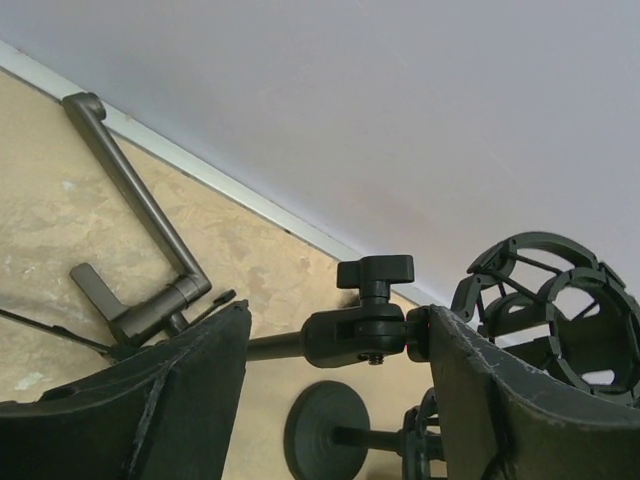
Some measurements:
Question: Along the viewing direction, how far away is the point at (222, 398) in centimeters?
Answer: Approximately 12.0 centimetres

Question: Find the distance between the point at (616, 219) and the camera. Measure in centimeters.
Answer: Approximately 38.5 centimetres

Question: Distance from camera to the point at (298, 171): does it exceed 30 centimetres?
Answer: Yes

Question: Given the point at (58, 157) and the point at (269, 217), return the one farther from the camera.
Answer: The point at (269, 217)

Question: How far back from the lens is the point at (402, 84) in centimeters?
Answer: Approximately 31.4 centimetres

